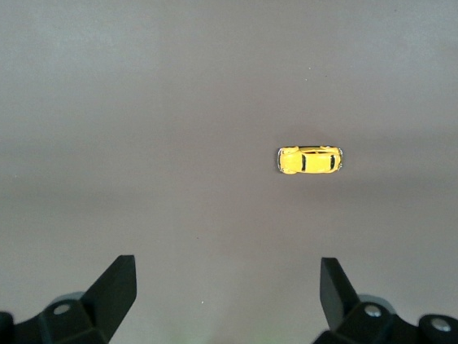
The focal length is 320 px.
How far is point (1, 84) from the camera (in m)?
0.53
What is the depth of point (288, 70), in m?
0.53
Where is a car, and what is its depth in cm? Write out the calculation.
Pixel: (316, 160)
Edges: (277, 160), (342, 160)
Apparent span = 342 − 277 = 65 px
True span ≈ 11.2 cm
Depth = focal length × true span ÷ apparent span = 320 × 11.2 ÷ 65 = 55.1 cm
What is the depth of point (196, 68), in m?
0.53
